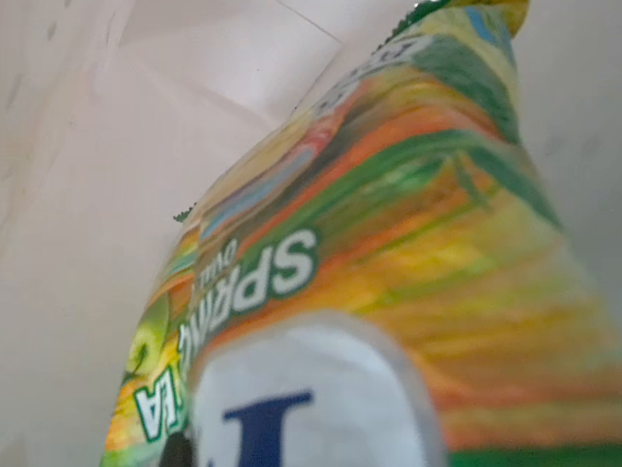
Question: From the camera's viewpoint, is pixel [166, 394] closer in than pixel [285, 449]? (yes/no)
Answer: no

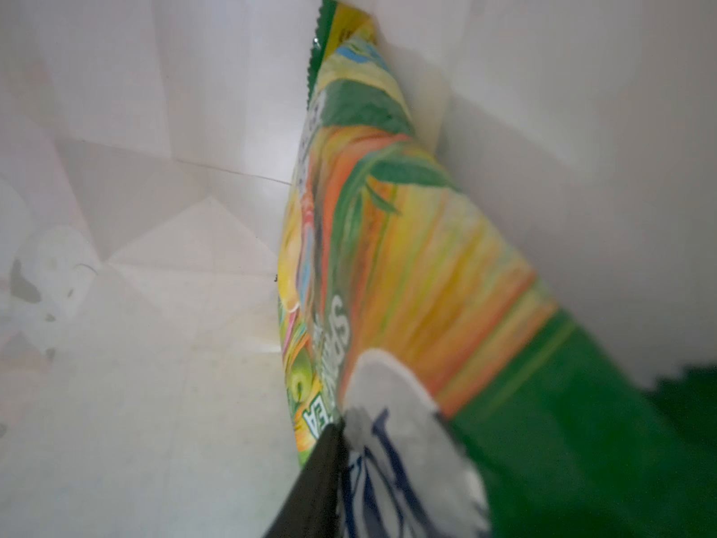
Question: From the camera's viewpoint, is pixel [319, 225] closer in than pixel [371, 466]? (yes/no)
Answer: no

